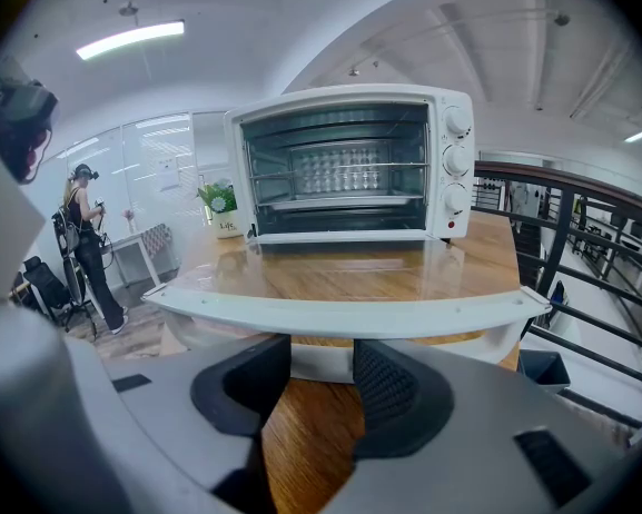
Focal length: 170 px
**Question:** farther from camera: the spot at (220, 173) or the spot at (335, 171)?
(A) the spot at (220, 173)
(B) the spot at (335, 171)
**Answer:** A

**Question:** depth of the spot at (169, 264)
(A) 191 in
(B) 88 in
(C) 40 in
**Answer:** B

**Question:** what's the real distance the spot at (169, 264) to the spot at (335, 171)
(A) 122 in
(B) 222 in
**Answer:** A

